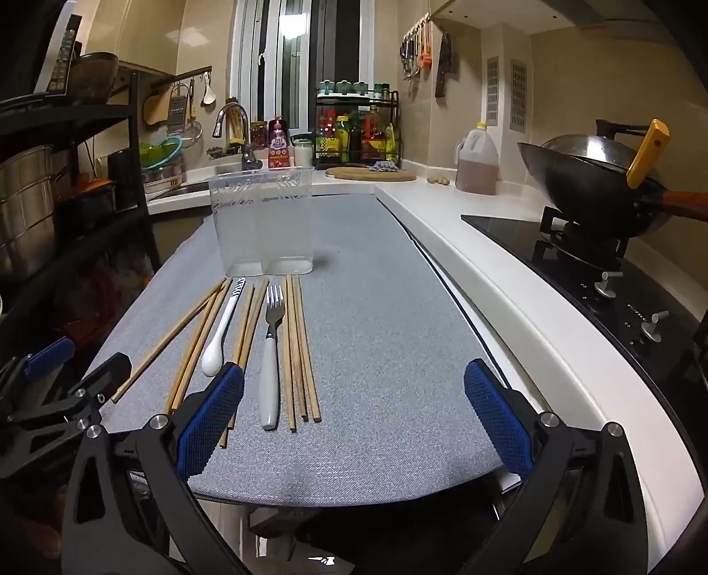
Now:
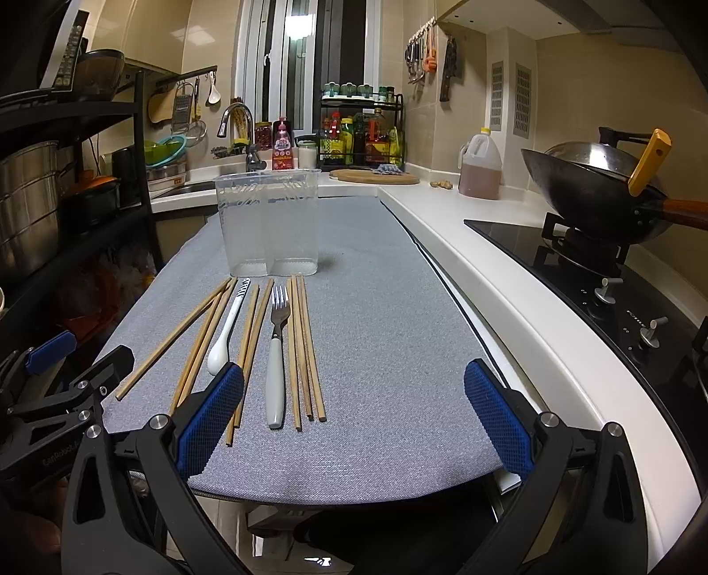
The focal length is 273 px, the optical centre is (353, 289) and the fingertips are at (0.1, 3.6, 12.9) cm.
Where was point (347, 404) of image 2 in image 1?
[342, 405]
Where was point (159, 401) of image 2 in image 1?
[154, 404]
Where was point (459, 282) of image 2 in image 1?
[458, 279]
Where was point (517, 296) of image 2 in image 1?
[515, 292]
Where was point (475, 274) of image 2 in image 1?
[473, 270]
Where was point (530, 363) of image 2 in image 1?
[530, 361]
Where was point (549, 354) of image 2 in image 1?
[549, 352]
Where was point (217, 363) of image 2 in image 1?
[211, 364]
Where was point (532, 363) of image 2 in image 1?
[532, 360]
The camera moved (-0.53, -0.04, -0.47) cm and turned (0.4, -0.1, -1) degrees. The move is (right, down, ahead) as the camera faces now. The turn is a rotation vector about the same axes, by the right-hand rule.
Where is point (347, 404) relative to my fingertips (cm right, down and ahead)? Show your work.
Match in image 1: (342, 405)
Lens distortion: small
Corrected for the turn = (342, 405) rotated by (-0.4, 0.1, 1) degrees = (340, 407)
Parallax in x = 340 − 347 = -7 px, too small to triangulate
Depth ≈ 21.4 cm
Right of the camera ≈ -0.6 cm
Down from the camera ≈ 9.7 cm
From the fingertips = (right, down, depth) − fingertips = (-0.6, 9.7, 21.4) − (0.1, 3.6, 12.9) = (-0.7, 6.1, 8.5) cm
Would closing now pinch that exact spot? no
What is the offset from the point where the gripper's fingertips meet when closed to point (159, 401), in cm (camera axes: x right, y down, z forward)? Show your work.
Match in image 1: (154, 404)
Lens distortion: too large to triangulate
Depth ≈ 19.0 cm
Right of the camera ≈ -18.1 cm
Down from the camera ≈ 10.5 cm
From the fingertips = (right, down, depth) − fingertips = (-18.1, 10.5, 19.0) − (0.1, 3.6, 12.9) = (-18.2, 6.9, 6.1) cm
Would closing now pinch that exact spot? no
